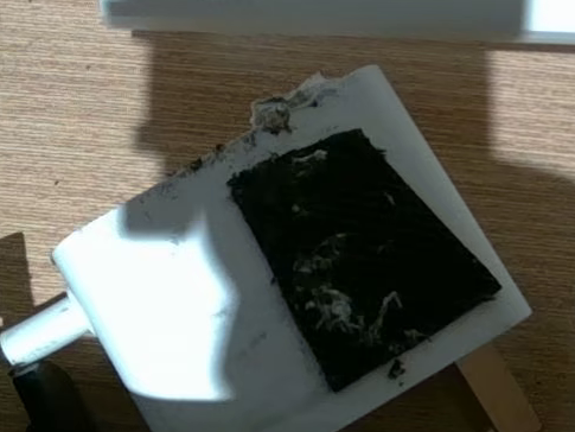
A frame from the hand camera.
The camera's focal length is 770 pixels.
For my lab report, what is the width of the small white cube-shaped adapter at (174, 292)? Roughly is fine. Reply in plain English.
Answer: From the image, the width of the small white cube-shaped adapter at (174, 292) is estimated at 5 cm.
